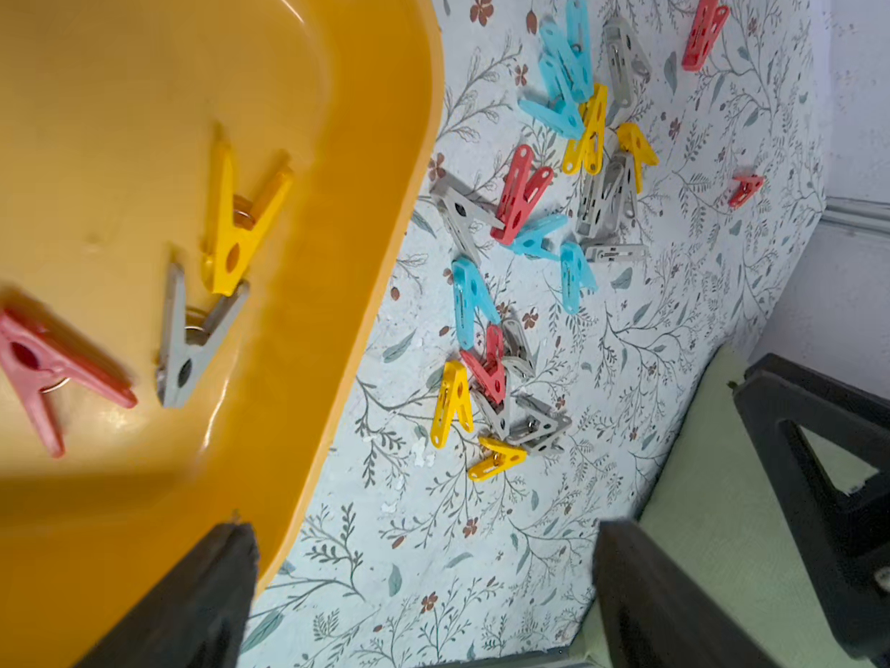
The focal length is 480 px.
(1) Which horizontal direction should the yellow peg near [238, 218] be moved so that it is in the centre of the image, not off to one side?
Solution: right
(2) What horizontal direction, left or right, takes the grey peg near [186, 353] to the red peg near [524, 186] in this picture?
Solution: right
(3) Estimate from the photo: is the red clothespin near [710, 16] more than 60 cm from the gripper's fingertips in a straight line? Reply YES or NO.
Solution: NO
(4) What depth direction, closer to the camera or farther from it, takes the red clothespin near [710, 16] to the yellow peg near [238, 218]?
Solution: closer
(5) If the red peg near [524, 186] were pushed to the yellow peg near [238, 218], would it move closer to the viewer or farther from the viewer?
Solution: closer
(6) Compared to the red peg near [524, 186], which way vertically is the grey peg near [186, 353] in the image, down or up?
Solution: down
